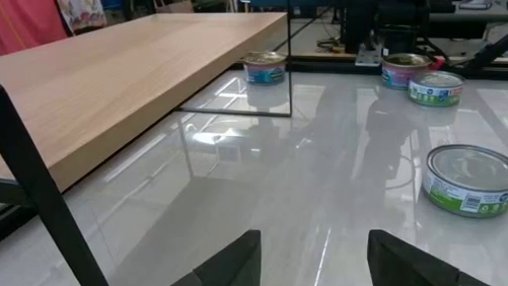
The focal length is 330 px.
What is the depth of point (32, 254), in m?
0.301
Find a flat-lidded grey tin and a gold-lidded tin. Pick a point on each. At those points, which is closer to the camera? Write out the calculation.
Flat-lidded grey tin: at (473, 176), depth ≈ 30.8 cm
Gold-lidded tin: at (264, 62), depth ≈ 63.1 cm
Depths: 30.8 < 63.1
Closer to the camera: flat-lidded grey tin
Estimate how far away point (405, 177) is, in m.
0.372
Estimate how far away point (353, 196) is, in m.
0.350
